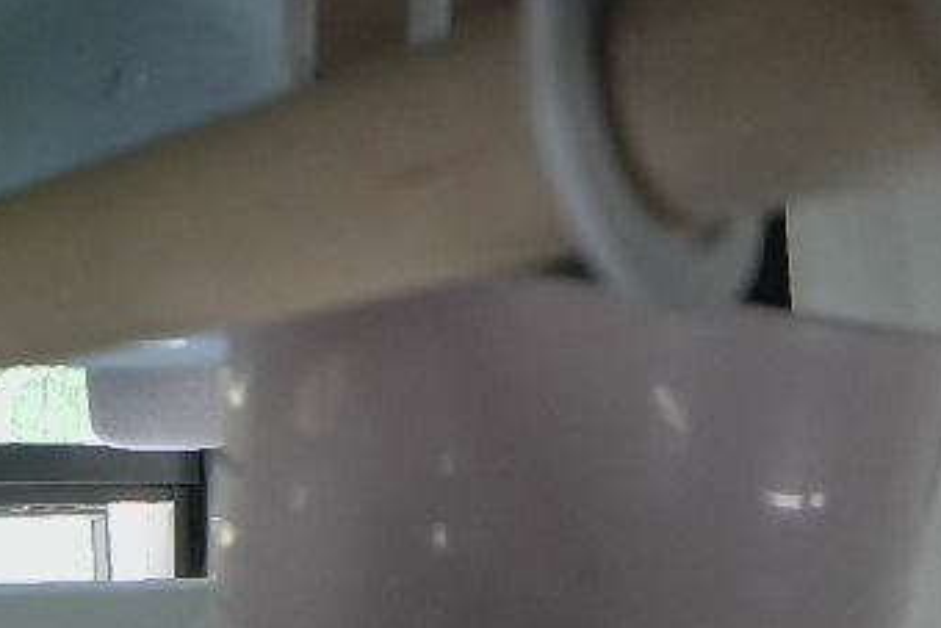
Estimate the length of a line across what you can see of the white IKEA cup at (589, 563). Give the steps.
Actual size ≈ 6.1 cm
Endpoints: (220, 551), (908, 574)
Size in pixels = sqrt((908 - 220)^2 + (574 - 551)^2) = 688 px
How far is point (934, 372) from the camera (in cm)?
10.8
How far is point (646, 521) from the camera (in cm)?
9.8
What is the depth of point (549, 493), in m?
0.098
